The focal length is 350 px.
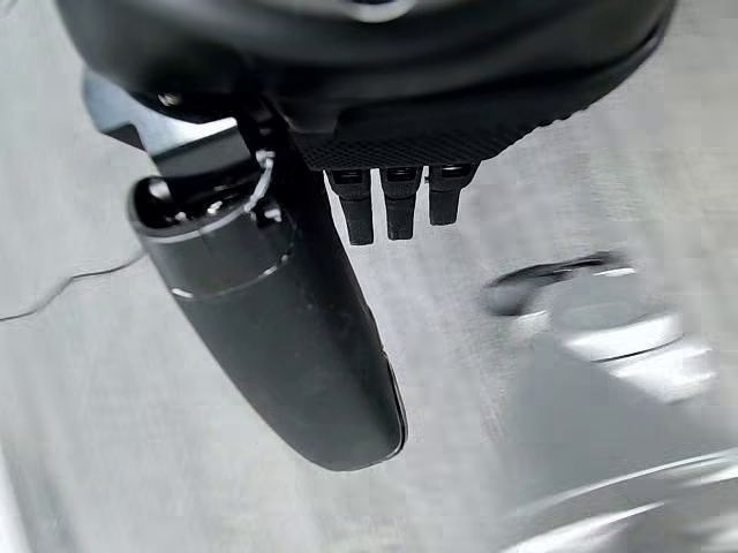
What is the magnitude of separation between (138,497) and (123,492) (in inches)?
2.33

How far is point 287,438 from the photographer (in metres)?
0.091

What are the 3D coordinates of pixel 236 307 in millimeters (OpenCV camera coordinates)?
(-24, 4, 65)

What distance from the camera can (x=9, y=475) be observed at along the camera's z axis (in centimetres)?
105.1

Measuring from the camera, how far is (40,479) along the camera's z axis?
110.5 centimetres

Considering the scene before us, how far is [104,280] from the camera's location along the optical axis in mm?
945

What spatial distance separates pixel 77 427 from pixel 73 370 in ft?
0.558

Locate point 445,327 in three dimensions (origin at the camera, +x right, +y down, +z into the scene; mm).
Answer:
(140, 72, 618)

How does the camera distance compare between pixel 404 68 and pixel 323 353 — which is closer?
pixel 404 68

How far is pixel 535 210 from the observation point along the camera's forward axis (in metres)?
0.561

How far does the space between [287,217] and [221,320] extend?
2.5 cm

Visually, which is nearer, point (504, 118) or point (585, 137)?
point (504, 118)

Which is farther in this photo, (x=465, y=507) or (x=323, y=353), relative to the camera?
(x=465, y=507)

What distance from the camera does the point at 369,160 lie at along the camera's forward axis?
6.9cm

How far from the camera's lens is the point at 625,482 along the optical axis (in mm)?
176

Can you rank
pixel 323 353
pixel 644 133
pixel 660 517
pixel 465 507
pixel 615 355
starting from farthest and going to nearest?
1. pixel 465 507
2. pixel 644 133
3. pixel 615 355
4. pixel 660 517
5. pixel 323 353

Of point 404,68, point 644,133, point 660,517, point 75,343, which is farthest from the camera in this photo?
point 75,343

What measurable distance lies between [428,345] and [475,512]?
11.95 inches

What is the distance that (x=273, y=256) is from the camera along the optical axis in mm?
61

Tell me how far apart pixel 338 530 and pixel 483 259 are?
2.035ft

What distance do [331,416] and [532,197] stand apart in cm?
57.9

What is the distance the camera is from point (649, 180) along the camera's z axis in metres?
0.508

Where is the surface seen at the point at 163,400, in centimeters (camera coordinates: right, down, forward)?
(-51.3, 28.5, 88.0)
